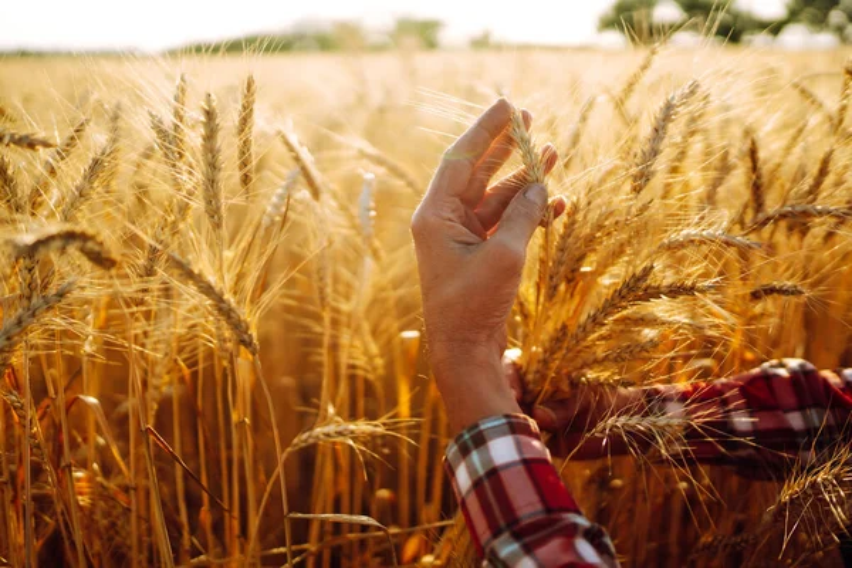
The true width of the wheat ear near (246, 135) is 12 mm.
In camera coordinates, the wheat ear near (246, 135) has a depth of 705 mm.
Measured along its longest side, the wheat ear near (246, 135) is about 85 mm.
